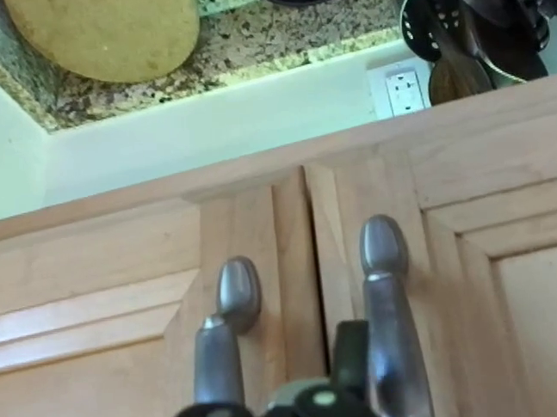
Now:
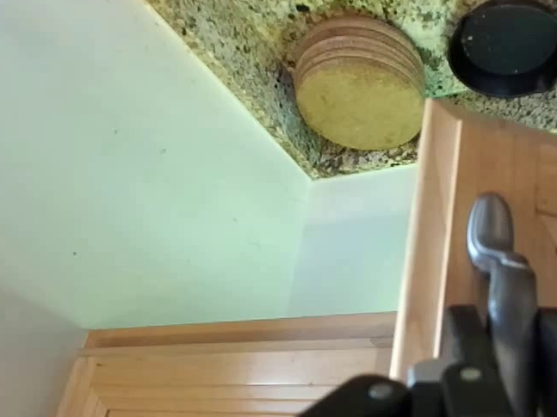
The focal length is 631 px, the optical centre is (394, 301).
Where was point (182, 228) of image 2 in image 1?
out of view
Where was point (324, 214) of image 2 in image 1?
[72, 173]
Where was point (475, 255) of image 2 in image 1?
moved
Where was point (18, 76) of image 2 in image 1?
out of view
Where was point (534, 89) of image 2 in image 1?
out of view
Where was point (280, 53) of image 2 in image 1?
out of view
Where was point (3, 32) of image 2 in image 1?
out of view
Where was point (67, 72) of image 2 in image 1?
out of view
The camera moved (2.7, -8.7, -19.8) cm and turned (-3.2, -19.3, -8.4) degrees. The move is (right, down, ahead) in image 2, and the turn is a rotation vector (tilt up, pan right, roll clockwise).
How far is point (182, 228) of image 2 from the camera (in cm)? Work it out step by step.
In image 1: out of view, so can't triangulate
Depth ≈ 76.4 cm
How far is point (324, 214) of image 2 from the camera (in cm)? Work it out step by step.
In image 1: (72, 173)
Lens distortion: small
Corrected for the turn = (72, 173) rotated by (3.2, 19.3, 8.4) degrees = (327, 123)
Disparity in y = 123 - 214 = -91 px
Pixels from centre = 123 - 301 = -178 px
Depth = (focal length · move down - pixels from centre · move ahead) / disparity = (631 · (-8.7) - (-178) · (-19.8)) / (-91) = (-5489.7 - 3524.4) / (-91) = -9014.1 / (-91) = 99.1 cm
